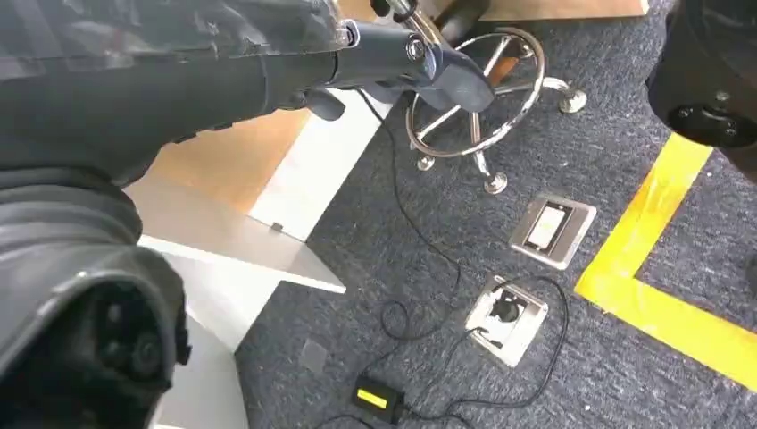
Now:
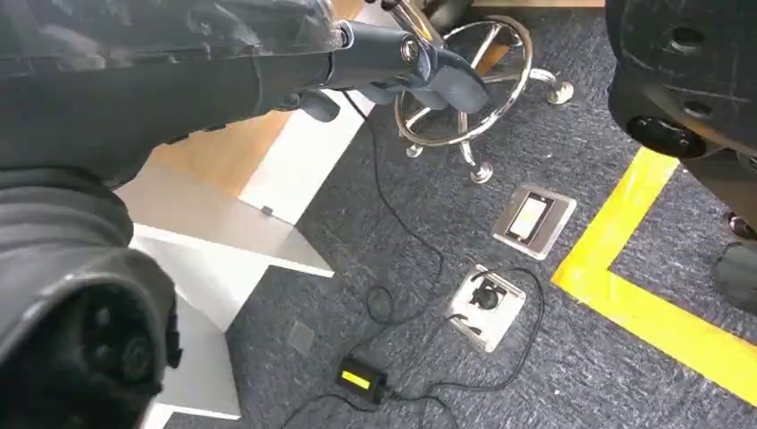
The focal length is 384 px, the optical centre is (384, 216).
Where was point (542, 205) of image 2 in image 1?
[560, 213]
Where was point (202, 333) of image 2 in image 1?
[210, 354]
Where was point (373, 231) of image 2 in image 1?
[386, 246]
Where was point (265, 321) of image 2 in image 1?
[275, 340]
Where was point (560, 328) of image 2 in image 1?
[586, 340]
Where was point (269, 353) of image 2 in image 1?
[280, 373]
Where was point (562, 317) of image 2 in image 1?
[588, 328]
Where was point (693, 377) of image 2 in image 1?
[735, 389]
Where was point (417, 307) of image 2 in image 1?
[434, 322]
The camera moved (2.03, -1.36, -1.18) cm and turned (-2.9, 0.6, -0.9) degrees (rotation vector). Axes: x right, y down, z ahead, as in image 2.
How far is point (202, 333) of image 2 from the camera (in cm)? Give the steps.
Match in image 1: (210, 354)
Lens distortion: small
Without the rotation = (210, 354) rotated by (2.9, -0.6, 0.9) degrees = (206, 330)
Parallax in x = 206 - 202 = 4 px, too small to triangulate
Estimated depth ≈ 103.2 cm
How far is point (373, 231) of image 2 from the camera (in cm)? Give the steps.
Match in image 1: (386, 246)
Lens distortion: small
Without the rotation = (386, 246) rotated by (2.9, -0.6, 0.9) degrees = (382, 227)
Parallax in x = 382 - 373 = 9 px, too small to triangulate
Estimated depth ≈ 93.2 cm
